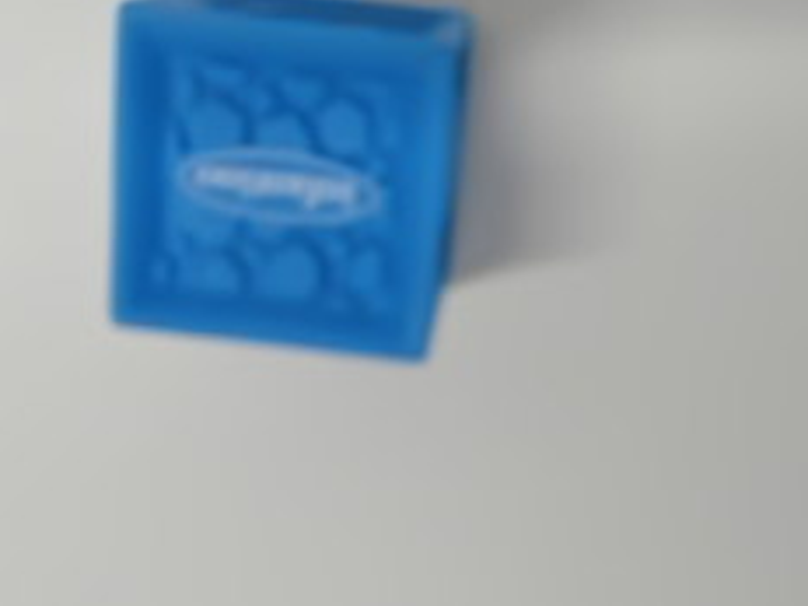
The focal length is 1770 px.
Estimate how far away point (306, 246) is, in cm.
29.2
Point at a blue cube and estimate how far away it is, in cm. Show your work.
Pixel: (292, 124)
Endpoints: (115, 146), (456, 186)
Size in pixels = √((456 - 115)² + (186 - 146)²) = 343 px
Real size ≈ 5.5 cm
Distance from the camera = focal length · real size / size in pixels = 1770 · 5.5 / 343 = 28.4 cm
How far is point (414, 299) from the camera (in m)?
0.29
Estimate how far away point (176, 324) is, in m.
0.29
